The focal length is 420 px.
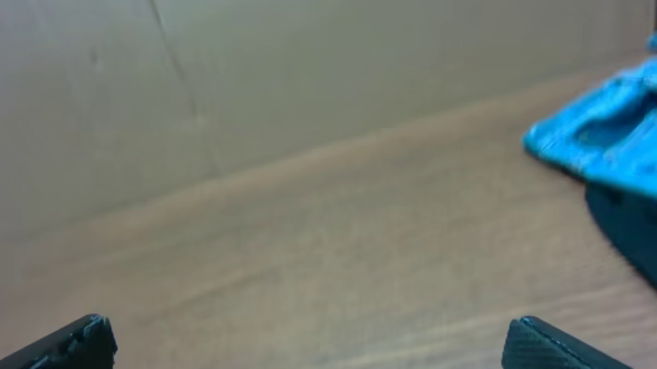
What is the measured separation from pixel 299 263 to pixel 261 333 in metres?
0.08

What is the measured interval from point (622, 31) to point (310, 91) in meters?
0.45

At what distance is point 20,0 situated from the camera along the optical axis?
0.50 metres

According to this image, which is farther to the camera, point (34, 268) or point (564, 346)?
point (34, 268)

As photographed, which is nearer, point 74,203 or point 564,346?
point 564,346

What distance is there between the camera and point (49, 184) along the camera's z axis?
601 millimetres

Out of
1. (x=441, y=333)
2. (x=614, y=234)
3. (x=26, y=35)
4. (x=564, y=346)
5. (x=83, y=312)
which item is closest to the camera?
(x=564, y=346)

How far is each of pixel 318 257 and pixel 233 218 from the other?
0.498ft

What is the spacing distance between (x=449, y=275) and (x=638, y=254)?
0.422 ft

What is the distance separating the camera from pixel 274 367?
305 mm

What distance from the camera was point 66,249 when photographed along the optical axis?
0.55 m

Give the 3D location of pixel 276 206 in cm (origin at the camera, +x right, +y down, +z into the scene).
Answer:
(-6.3, 2.7, 50.8)

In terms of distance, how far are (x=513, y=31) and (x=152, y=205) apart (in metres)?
0.57

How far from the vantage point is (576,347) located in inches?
3.00

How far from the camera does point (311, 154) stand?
60.9 cm

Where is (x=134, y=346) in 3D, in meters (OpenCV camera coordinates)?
(-0.171, 0.142, 0.359)

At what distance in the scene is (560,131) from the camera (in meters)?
0.43

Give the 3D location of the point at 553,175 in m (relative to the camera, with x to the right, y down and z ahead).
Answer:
(0.219, -0.009, 0.418)

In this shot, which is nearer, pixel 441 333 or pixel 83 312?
pixel 441 333

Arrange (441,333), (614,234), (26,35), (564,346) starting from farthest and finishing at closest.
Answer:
(26,35)
(614,234)
(441,333)
(564,346)

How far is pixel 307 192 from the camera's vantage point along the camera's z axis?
1.694 ft

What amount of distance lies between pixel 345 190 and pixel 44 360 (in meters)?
0.43

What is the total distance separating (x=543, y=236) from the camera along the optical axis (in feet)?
1.15
